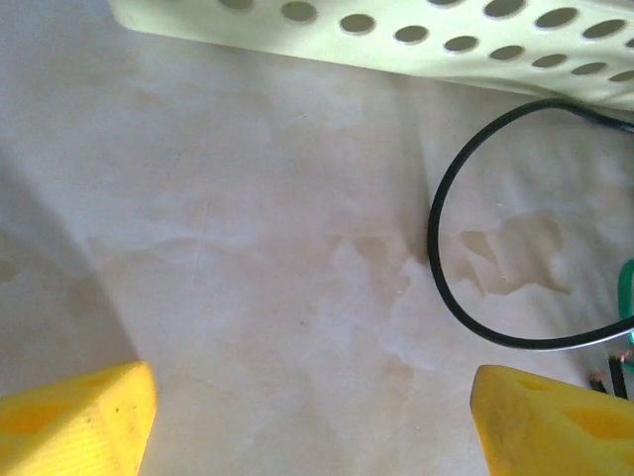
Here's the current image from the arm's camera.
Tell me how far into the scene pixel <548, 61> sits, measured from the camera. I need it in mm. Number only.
110
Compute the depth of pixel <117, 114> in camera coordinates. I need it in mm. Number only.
100
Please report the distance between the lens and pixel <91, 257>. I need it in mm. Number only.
95
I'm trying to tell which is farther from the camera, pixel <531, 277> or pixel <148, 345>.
pixel <531, 277>
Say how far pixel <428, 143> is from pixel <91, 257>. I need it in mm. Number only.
102
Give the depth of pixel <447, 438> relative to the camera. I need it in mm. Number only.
115
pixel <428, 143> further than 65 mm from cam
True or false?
True
